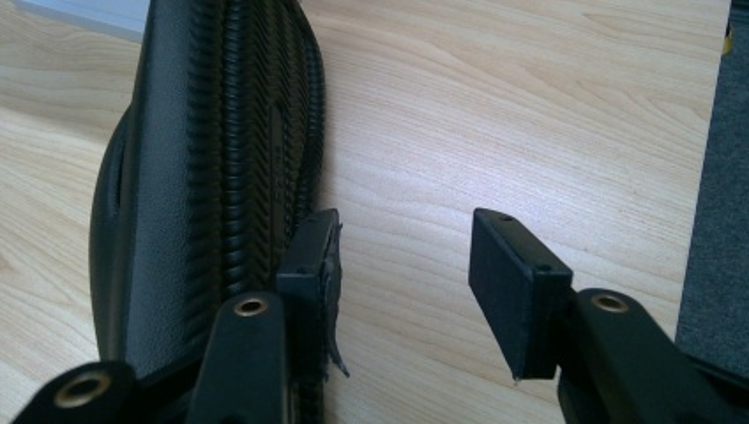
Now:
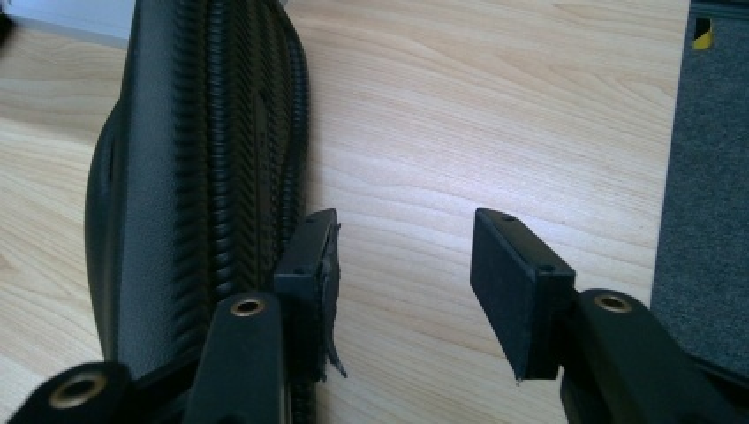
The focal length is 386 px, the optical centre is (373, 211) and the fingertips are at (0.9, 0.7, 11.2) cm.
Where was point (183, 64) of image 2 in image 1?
[199, 64]
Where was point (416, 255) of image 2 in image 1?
[427, 275]
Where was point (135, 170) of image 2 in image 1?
[147, 178]
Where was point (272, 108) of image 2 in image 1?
[288, 119]
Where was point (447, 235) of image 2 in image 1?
[463, 257]
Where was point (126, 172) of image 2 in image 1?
[137, 182]
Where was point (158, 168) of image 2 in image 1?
[171, 176]
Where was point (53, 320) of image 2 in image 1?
[53, 326]
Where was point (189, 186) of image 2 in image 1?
[203, 197]
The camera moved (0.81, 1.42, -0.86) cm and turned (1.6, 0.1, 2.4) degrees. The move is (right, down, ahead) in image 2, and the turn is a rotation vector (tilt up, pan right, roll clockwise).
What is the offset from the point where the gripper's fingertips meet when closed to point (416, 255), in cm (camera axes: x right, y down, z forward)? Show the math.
Match in image 1: (427, 275)
Lens distortion: small
Without the rotation = (427, 275) rotated by (-1.6, -0.1, -2.4) degrees = (429, 284)
Disparity in y = 284 - 255 = 29 px
Pixels from centre = 284 - 211 = 73 px
Depth = (focal length · move down - pixels from centre · move ahead) / disparity = (386 · 1.42 - 73 · (-0.86)) / 29 = (548.12 - (-62.78)) / 29 = 610.9 / 29 = 21.1 cm
Right of the camera = (x - centre x) · depth / focal length = (416 - 373) · 21.1 / 386 = 2.4 cm
Down from the camera = (y - centre y) · depth / focal length = (255 - 211) · 21.1 / 386 = 2.4 cm
From the fingertips = (right, down, depth) - fingertips = (2.4, 2.4, 21.1) - (0.9, 0.7, 11.2) = (1.5, 1.7, 9.9) cm
Between the fingers? no
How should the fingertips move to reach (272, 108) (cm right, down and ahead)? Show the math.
Match in image 1: (288, 119)
Lens distortion: small
Without the rotation = (288, 119) rotated by (-1.6, -0.1, -2.4) degrees = (284, 134)
Disparity in y = 134 - 108 = 26 px
Pixels from centre = 134 - 211 = -77 px
Depth = (focal length · move down - pixels from centre · move ahead) / disparity = (386 · 1.42 - (-77) · (-0.86)) / 26 = (548.12 - 66.22) / 26 = 481.9 / 26 = 18.5 cm
Right of the camera = (x - centre x) · depth / focal length = (272 - 373) · 18.5 / 386 = -4.8 cm
Down from the camera = (y - centre y) · depth / focal length = (108 - 211) · 18.5 / 386 = -4.9 cm
From the fingertips = (right, down, depth) - fingertips = (-4.8, -4.9, 18.5) - (0.9, 0.7, 11.2) = (-5.7, -5.6, 7.3) cm
Between the fingers? no
